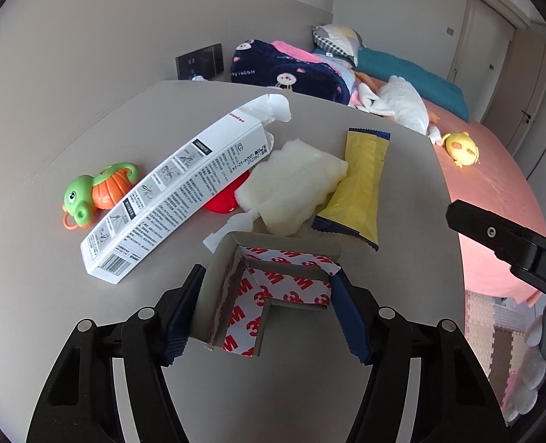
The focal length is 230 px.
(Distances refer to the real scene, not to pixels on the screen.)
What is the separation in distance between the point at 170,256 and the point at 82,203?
8.7 centimetres

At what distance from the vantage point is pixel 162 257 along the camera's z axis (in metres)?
0.135

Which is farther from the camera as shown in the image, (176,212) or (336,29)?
(336,29)

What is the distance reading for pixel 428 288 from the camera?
0.131 m

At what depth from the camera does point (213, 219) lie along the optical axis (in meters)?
0.154

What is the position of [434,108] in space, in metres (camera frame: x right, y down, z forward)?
(1.142, -0.788, 1.137)

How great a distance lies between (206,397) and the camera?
8.8cm

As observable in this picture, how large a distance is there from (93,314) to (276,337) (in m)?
0.120

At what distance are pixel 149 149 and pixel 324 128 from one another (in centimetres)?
19.5

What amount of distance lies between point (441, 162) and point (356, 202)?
2.985 ft

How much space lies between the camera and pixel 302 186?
0.135 m

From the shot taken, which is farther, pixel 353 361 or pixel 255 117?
pixel 255 117

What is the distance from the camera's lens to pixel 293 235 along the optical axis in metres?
0.148

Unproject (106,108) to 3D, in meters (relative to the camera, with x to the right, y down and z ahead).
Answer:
(-0.268, -0.182, 0.257)

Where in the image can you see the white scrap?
(230, 228)

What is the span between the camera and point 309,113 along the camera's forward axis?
0.258m

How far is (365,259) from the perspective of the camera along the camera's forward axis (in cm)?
14.4

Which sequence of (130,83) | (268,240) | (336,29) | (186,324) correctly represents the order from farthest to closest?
(336,29) → (130,83) → (268,240) → (186,324)

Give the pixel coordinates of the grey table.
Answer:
(48, 241)

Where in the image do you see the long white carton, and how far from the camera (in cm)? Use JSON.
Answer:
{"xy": [179, 190], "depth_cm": 11.5}

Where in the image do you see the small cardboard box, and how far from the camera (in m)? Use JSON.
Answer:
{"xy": [267, 288], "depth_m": 0.104}
